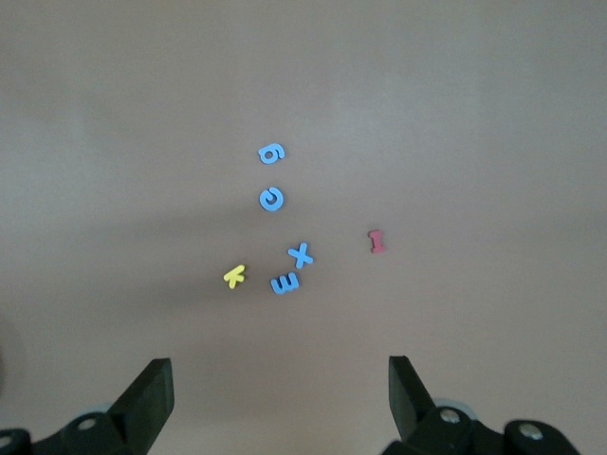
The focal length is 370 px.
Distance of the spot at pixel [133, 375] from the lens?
about 0.559m
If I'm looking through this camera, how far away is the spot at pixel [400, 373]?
about 0.132m
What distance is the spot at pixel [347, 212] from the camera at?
about 0.517m
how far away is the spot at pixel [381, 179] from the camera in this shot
about 0.509m
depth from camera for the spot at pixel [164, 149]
about 0.503m
